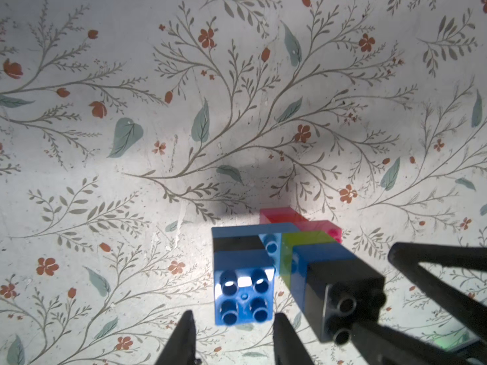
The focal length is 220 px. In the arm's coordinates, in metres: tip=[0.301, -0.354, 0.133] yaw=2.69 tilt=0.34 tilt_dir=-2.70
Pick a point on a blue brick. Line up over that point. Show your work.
Blue brick: pixel (243, 269)
Spot straight below the gripper: (233, 298)
Offset right in the image ≈ 0.006 m
Offset up in the image ≈ 0.013 m
Image right, in the arm's axes = (cos(yaw), sin(yaw)) = (cos(2.69), sin(2.69)) = (-0.900, 0.436)
Image up, in the arm's axes = (-sin(yaw), cos(yaw)) = (-0.436, -0.900)
Move = offset right × image right + offset up × image up = 0.006 × (-0.900, 0.436) + 0.013 × (-0.436, -0.900) = (-0.011, -0.009) m
Target = tip + move = (0.301, -0.354) + (-0.011, -0.009) = (0.290, -0.363) m
Length of the move = √((-0.011)² + (-0.009)²) = 0.014 m
Already lined up (within 0.02 m)? 0.014 < 0.02, so yes
